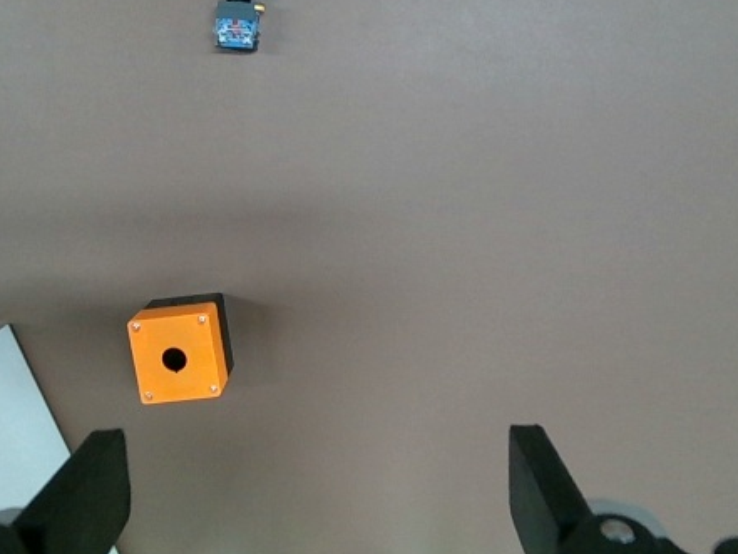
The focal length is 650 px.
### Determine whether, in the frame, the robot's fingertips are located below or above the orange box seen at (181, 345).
below

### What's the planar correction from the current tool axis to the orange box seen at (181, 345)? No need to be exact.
14 cm to the left and 11 cm down

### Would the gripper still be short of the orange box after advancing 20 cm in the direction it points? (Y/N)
Y

